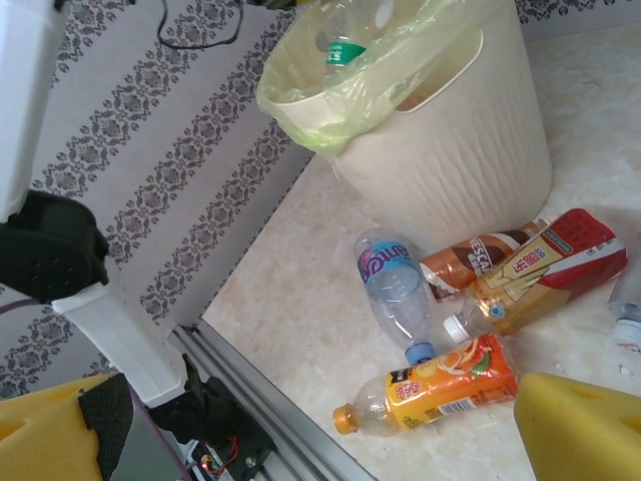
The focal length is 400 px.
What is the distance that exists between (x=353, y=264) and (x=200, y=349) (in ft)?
1.132

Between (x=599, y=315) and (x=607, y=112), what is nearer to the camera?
(x=599, y=315)

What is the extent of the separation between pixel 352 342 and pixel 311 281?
153 millimetres

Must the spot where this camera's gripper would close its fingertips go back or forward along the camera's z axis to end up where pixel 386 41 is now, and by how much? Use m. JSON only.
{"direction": "forward", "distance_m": 0.205}

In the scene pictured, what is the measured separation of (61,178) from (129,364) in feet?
1.327

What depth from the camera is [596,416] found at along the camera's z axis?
69 millimetres

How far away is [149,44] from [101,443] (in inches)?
30.95

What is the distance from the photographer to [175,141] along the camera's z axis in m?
0.771

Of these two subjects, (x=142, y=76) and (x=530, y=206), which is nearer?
(x=530, y=206)

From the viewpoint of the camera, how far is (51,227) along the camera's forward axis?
340 mm

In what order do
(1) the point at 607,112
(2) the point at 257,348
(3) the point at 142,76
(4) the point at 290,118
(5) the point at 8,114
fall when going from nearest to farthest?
1. (5) the point at 8,114
2. (4) the point at 290,118
3. (1) the point at 607,112
4. (2) the point at 257,348
5. (3) the point at 142,76

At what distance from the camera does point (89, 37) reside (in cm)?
64.8

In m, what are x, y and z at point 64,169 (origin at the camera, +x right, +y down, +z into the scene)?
(-0.438, -0.128, 0.666)

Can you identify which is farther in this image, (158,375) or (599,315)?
(158,375)

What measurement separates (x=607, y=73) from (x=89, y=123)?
0.805 metres

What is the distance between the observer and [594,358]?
367mm

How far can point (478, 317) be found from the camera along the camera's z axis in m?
0.404

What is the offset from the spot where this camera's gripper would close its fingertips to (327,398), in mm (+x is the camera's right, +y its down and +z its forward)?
(8, 168, 428)

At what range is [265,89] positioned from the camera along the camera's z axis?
41.5 centimetres

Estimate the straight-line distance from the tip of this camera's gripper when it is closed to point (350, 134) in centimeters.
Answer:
29.1

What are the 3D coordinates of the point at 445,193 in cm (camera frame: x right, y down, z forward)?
(13.2, -5.4, 41.7)

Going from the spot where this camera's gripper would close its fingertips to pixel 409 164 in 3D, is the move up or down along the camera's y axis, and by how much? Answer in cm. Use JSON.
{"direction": "up", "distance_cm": 11.3}

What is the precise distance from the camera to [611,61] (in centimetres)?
54.0

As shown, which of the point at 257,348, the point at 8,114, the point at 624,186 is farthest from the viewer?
the point at 257,348

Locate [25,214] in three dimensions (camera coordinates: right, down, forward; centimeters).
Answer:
(-25.5, -2.6, 33.6)

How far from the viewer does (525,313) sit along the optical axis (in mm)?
386

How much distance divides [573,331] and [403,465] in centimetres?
22.4
